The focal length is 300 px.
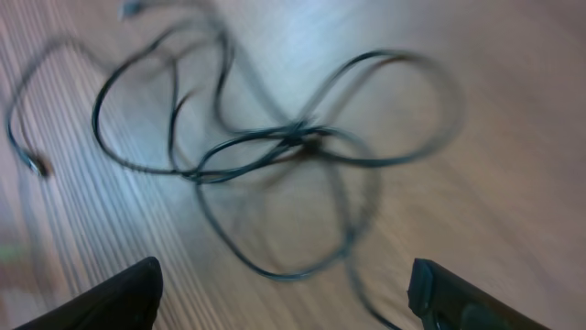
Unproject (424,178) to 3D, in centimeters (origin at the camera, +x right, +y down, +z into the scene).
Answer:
(8.2, 0.9, 18.2)

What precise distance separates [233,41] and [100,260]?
210 millimetres

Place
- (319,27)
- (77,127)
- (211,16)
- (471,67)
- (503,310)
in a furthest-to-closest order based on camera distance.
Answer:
(77,127), (211,16), (319,27), (471,67), (503,310)

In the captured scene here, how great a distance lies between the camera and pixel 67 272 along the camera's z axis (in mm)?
252

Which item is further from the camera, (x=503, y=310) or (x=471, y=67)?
(x=471, y=67)

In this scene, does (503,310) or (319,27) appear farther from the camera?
(319,27)

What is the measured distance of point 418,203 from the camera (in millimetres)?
181

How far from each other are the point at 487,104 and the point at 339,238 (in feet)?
0.400

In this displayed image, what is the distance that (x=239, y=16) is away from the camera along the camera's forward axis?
237mm

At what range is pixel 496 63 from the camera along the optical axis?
17.9cm

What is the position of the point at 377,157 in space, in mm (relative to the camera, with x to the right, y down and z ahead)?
(56, -5, 191)

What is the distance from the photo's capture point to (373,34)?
8.01 inches

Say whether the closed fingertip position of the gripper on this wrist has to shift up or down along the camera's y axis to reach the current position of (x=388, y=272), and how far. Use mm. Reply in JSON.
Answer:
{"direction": "down", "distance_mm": 31}

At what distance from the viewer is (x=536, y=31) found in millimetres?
175

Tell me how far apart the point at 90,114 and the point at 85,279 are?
14.4 centimetres

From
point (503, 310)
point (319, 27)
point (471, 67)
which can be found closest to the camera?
point (503, 310)

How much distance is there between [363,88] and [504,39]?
3.44 inches

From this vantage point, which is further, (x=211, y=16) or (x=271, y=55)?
(x=211, y=16)

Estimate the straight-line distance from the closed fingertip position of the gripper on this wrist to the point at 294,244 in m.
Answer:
0.106

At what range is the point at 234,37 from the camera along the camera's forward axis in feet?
0.773

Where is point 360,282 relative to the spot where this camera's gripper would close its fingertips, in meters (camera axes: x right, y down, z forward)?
(0.044, 0.039, 0.089)

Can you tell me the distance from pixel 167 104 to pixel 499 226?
0.249 meters

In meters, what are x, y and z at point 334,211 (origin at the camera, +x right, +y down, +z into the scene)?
(0.029, 0.031, 0.195)

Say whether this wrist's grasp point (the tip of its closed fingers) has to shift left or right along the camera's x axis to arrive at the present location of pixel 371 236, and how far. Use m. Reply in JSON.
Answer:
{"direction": "right", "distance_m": 0.051}

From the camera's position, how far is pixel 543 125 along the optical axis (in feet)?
0.549

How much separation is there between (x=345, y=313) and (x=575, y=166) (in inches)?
6.06

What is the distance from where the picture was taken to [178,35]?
252 mm
